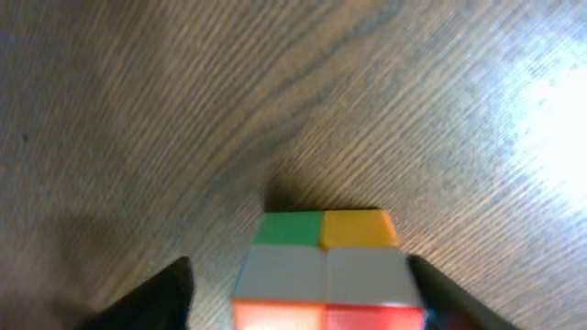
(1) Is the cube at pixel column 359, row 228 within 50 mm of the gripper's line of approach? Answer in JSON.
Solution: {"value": true}
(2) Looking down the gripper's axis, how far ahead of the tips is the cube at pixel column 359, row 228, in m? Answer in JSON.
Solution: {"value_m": 0.014}
